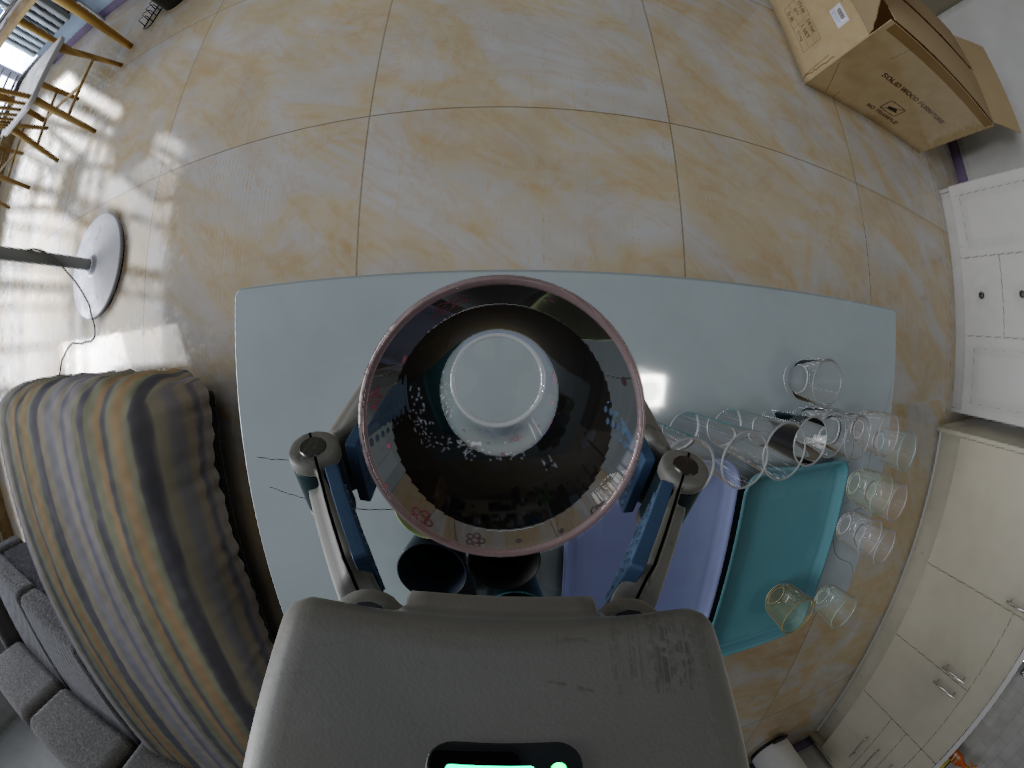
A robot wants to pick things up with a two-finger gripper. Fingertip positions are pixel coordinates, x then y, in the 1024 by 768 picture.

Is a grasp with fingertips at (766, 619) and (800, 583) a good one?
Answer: Yes

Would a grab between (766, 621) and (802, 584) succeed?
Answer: Yes

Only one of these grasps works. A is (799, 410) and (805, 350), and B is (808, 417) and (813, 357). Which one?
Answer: A

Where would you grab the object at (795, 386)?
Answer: [[800, 409], [803, 351]]

